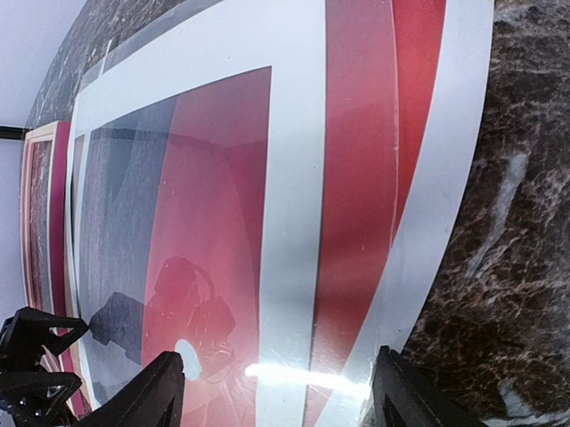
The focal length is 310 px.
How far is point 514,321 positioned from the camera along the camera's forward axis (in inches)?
2.76

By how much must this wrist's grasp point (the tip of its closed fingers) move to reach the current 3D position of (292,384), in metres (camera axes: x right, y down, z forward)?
(0.006, 0.021, 0.022)

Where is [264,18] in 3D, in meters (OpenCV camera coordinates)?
(-0.006, -0.092, 0.123)

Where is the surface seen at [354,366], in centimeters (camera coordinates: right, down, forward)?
(2.8, 5.6, 10.0)

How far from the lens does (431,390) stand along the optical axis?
63 mm

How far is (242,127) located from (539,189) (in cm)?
11.6

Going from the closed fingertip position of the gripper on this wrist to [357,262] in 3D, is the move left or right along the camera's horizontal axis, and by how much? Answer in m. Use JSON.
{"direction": "right", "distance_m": 0.027}

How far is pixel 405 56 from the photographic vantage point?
3.49 inches

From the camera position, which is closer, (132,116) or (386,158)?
(386,158)

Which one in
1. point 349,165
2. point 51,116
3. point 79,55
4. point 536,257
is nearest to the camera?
point 536,257

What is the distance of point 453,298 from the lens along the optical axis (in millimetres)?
83

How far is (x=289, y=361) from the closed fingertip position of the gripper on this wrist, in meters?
0.025

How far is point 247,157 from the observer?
129mm

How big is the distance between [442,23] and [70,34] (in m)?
0.539

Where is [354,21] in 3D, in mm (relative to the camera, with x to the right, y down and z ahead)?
(30, -74, 98)

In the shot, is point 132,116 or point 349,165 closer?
point 349,165

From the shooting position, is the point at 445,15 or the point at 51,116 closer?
the point at 445,15

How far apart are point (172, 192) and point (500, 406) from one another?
0.583 feet

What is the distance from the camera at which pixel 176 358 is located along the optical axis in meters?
0.091

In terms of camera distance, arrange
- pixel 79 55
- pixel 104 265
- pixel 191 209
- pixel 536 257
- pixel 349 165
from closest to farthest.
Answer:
pixel 536 257 < pixel 349 165 < pixel 191 209 < pixel 104 265 < pixel 79 55

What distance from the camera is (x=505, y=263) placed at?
0.073 meters

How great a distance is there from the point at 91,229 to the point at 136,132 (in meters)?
0.114

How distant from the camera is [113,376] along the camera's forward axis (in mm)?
235

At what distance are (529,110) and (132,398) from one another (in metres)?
0.138

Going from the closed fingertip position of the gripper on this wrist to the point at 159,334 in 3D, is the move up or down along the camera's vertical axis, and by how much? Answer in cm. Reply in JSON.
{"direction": "down", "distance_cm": 2.5}

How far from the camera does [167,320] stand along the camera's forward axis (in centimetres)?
16.7

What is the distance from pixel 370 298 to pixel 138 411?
0.079 metres
